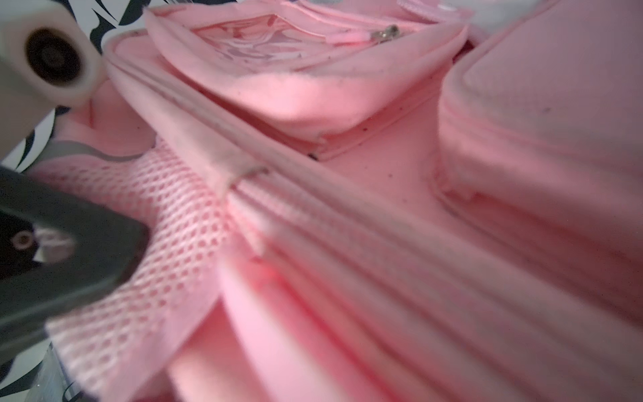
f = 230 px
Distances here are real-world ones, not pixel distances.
distance point x=345, y=134 to point x=179, y=88: 2.5 inches
point x=338, y=130 depth: 3.1 inches
more distant of point x=146, y=87 / point x=173, y=190: Point x=146, y=87
point x=179, y=88 observed depth: 3.2 inches
point x=364, y=349 ↔ point x=235, y=94 distance: 3.4 inches
